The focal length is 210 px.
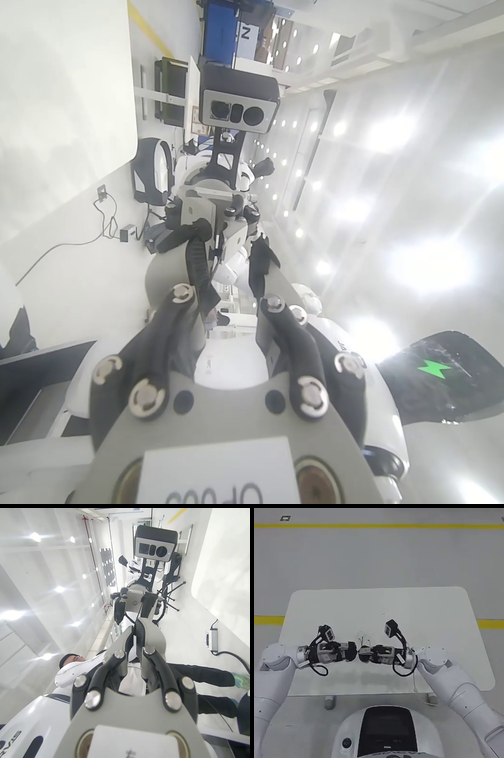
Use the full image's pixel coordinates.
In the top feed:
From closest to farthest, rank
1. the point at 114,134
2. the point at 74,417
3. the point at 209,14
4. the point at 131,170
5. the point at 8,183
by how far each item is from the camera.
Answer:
the point at 8,183 → the point at 74,417 → the point at 114,134 → the point at 131,170 → the point at 209,14

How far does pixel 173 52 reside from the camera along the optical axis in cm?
291.7

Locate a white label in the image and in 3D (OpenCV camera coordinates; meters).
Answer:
(214, 470), at (-0.008, 0.046, 0.045)

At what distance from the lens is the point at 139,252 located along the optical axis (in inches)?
103.09

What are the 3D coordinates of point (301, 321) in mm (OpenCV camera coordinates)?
(20, 28, 90)

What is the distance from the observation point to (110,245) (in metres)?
1.84

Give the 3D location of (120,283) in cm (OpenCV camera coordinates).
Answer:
(-140.7, 33.8, 215.6)

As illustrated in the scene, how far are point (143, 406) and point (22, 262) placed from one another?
1.42 m

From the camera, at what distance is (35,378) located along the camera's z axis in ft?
1.68

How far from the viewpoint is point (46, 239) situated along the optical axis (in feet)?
3.59

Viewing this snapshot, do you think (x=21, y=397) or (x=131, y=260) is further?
(x=131, y=260)

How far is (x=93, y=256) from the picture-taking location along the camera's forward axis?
62.16 inches

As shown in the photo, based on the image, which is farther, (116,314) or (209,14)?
(209,14)

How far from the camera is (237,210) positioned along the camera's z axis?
187mm

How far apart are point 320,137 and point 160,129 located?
490.1 cm

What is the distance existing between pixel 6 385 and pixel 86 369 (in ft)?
1.10

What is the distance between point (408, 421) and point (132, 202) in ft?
8.37

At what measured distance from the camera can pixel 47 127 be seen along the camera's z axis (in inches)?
10.17
